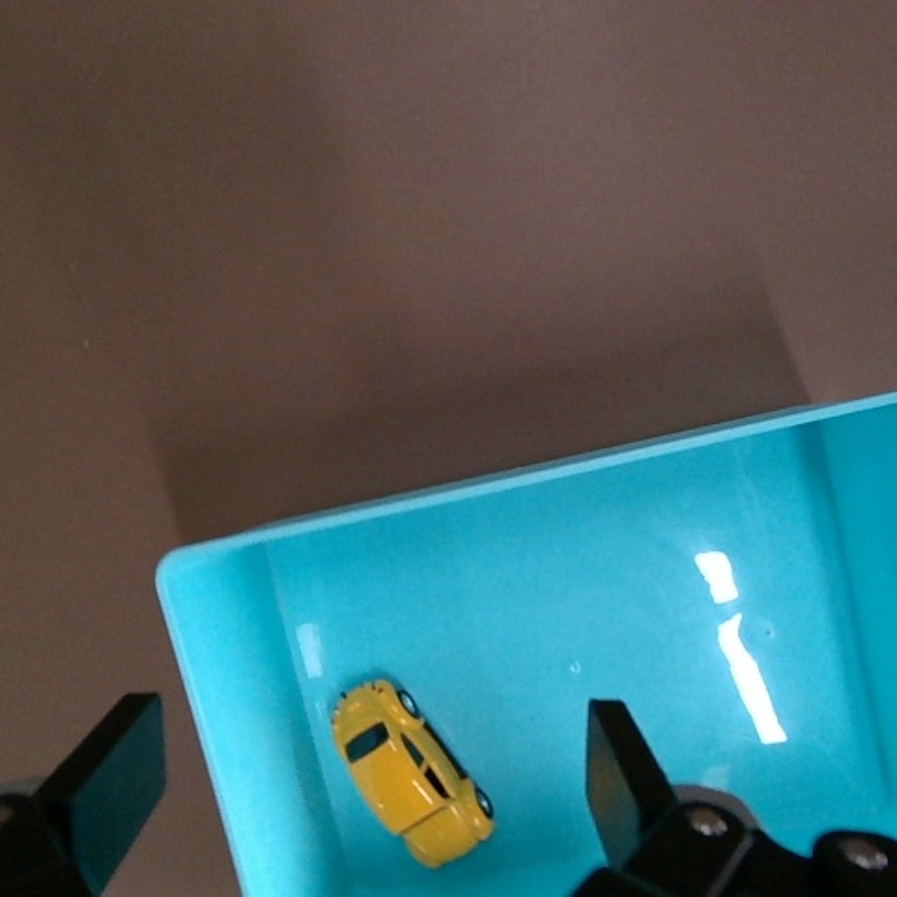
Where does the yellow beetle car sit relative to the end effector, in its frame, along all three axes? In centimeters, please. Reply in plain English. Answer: 0.7 cm right, 13.7 cm down and 19.1 cm forward to reach the yellow beetle car.
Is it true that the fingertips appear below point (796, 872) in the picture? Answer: No.
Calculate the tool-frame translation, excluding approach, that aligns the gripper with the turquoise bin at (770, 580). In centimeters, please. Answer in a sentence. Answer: To line the gripper up with the turquoise bin at (770, 580) in its own frame, it should move 19.0 cm right and 3.1 cm down.
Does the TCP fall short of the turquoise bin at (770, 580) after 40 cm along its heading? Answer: No
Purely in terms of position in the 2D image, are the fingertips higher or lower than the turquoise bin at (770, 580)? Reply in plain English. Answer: The fingertips are lower in the 2D image.
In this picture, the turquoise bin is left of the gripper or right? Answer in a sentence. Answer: For the turquoise bin, it's right.
